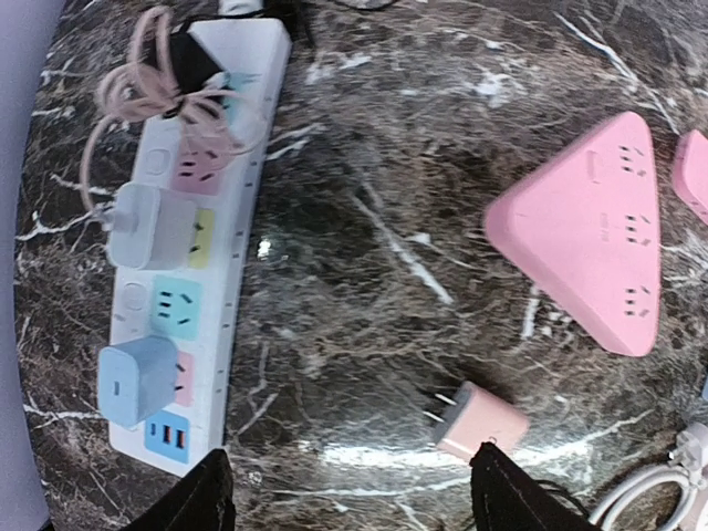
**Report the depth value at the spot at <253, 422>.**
23.1 centimetres

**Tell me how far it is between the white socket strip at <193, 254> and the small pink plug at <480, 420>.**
18.6 centimetres

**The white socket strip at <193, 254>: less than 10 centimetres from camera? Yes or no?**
no

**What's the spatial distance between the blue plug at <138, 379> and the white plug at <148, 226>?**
7.7 centimetres

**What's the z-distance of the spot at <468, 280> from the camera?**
21.8 centimetres

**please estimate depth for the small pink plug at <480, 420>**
18.9 centimetres

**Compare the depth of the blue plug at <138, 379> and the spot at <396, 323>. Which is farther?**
the spot at <396, 323>

